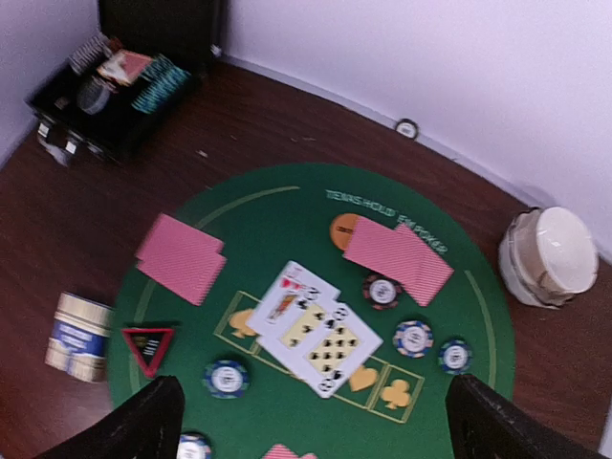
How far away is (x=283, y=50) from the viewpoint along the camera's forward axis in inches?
18.00

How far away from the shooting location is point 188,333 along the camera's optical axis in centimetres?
31.4

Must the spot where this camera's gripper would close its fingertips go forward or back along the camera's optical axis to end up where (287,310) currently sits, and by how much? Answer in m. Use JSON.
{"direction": "forward", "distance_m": 0.243}

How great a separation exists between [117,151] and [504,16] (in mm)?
495

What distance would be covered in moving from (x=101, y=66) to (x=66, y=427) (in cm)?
54.2

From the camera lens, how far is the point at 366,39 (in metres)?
0.382

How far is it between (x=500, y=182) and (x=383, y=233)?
24.0 centimetres

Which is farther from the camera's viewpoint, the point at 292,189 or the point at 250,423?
the point at 292,189

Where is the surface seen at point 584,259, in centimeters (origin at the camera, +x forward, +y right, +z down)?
(33.0, 37.2, 4.4)

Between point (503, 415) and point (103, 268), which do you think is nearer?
point (503, 415)

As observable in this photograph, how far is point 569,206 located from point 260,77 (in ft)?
1.780

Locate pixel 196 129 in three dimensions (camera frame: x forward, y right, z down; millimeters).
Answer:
(419, -159, -135)

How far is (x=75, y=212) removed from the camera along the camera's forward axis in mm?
352

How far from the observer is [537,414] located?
30.6 centimetres

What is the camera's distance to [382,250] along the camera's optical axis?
367 millimetres

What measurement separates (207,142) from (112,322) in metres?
0.258

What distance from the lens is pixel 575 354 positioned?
0.343 meters

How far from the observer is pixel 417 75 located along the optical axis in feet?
1.289

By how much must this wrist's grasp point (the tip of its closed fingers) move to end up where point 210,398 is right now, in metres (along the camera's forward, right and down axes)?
(0.198, -0.104, 0.120)

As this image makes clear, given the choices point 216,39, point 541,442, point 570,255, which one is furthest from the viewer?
point 216,39

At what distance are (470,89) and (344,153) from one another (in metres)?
0.195

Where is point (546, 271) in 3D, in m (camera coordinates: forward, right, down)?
(0.310, 0.277, 0.052)

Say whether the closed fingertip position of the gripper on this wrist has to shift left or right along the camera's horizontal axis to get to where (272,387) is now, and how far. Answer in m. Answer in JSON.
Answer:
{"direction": "left", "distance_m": 0.041}

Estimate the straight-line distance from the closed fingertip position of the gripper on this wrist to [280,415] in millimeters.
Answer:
243

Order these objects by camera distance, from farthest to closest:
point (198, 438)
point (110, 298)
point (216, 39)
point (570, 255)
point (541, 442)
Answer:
point (216, 39)
point (570, 255)
point (110, 298)
point (198, 438)
point (541, 442)

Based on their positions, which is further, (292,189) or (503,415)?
(292,189)

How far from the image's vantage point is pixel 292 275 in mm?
351
